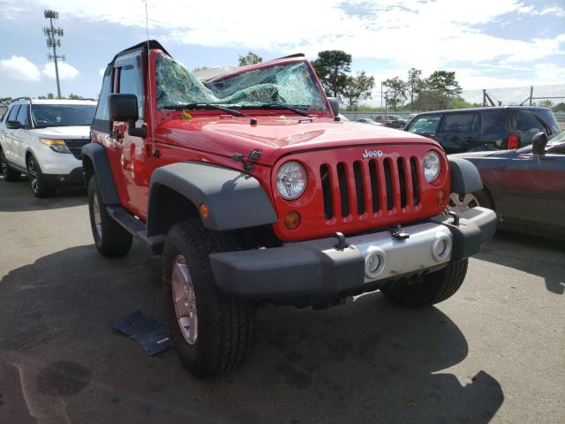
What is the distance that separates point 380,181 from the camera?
8.59 ft

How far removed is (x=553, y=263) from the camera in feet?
15.4

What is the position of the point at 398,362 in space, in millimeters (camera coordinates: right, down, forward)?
(732, 949, 2916)

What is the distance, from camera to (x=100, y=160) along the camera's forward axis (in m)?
4.56

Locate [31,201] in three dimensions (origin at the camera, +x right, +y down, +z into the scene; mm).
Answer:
(-4655, -188, 8570)

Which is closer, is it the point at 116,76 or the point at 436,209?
the point at 436,209

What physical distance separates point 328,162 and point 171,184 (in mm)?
889

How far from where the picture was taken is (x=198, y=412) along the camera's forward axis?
245 centimetres

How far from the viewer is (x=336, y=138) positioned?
2.62 meters

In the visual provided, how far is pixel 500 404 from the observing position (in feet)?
8.16

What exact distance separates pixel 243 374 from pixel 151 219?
1155 mm

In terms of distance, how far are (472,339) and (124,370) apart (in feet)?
7.58

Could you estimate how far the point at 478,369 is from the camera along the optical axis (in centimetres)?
282

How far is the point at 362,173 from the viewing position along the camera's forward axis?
2574 millimetres

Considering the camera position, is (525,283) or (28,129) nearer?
(525,283)

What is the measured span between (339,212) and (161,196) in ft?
3.97

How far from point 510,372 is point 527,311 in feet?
3.33

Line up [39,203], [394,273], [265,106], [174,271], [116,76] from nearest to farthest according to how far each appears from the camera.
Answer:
[394,273]
[174,271]
[265,106]
[116,76]
[39,203]

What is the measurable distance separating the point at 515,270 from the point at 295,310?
7.64 feet

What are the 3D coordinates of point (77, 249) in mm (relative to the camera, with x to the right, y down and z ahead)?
(-2422, 443, 5457)

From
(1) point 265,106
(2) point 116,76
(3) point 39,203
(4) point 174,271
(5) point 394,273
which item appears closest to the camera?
(5) point 394,273

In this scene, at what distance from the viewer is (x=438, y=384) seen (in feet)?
8.77

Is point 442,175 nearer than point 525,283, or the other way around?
point 442,175
